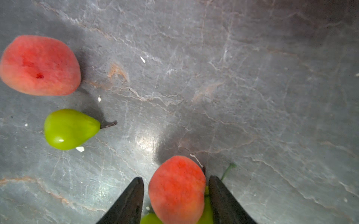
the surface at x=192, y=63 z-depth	9.8 centimeters.
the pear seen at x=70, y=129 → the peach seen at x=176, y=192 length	9.0 centimeters.
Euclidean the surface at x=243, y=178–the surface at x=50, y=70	16.5 centimeters.
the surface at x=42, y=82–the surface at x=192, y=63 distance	10.5 centimeters.
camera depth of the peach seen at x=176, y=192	7.9 centimeters.
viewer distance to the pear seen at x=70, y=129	9.6 centimeters.
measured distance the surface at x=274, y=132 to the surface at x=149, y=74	10.7 centimeters.
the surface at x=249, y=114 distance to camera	9.7 centimeters.
